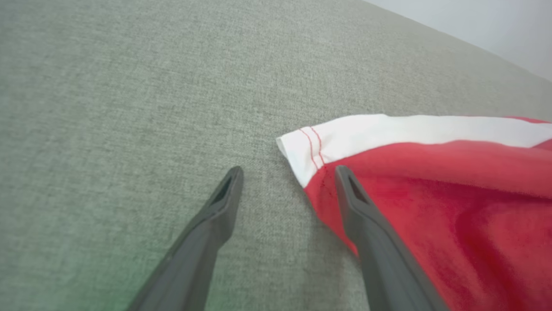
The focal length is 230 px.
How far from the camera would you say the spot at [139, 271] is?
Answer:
Relative to the camera, the spot at [139, 271] sits at a depth of 80 mm.
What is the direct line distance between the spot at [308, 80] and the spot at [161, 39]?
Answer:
The real-world distance between the spot at [308, 80] and the spot at [161, 39] is approximately 90 mm.
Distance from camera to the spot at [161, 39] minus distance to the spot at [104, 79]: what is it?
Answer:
Behind the spot at [104, 79], at a greater camera distance, sits the spot at [161, 39], by 24 mm.
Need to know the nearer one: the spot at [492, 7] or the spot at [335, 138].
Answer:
In the comparison between the spot at [492, 7] and the spot at [335, 138], the closer to the camera is the spot at [335, 138].
